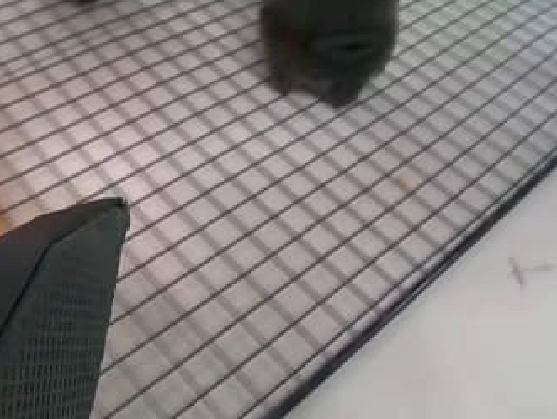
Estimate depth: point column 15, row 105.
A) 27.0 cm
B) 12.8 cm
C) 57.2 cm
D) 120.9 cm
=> A) 27.0 cm
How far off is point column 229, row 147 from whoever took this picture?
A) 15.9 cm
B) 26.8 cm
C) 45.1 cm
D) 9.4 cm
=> B) 26.8 cm
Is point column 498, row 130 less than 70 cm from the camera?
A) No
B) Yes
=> B) Yes
